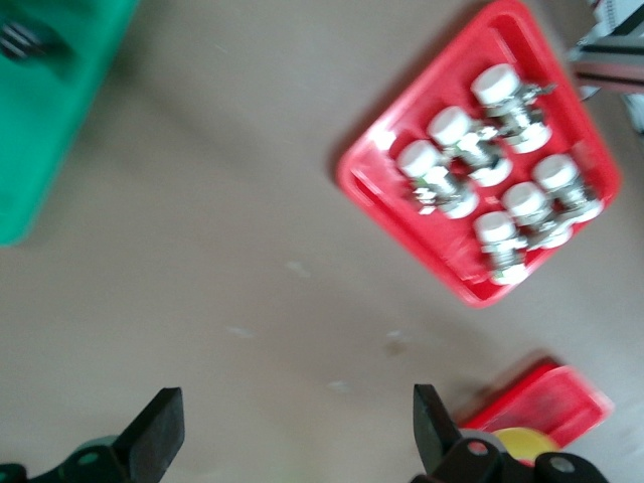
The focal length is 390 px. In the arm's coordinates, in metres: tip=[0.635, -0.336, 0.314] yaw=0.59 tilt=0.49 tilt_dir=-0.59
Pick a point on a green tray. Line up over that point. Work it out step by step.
Green tray: pixel (47, 95)
Going straight down, the gripper lands at: (256, 159)
Gap right in the image ≈ -0.185 m
Gap up in the image ≈ 0.079 m
Image right, in the arm's axes = (cos(yaw), sin(yaw)) = (cos(0.59), sin(0.59)) = (0.831, 0.556)
Image up, in the arm's axes = (-sin(yaw), cos(yaw)) = (-0.556, 0.831)
Move = gap right × image right + gap up × image up = -0.185 × (0.831, 0.556) + 0.079 × (-0.556, 0.831) = (-0.198, -0.037) m
Goal = tip + move = (0.635, -0.336) + (-0.198, -0.037) = (0.437, -0.373) m
Distance to move = √((-0.198)² + (-0.037)²) = 0.201 m
Lined up before moving (within 0.02 m)? 0.201 ≥ 0.02, so no
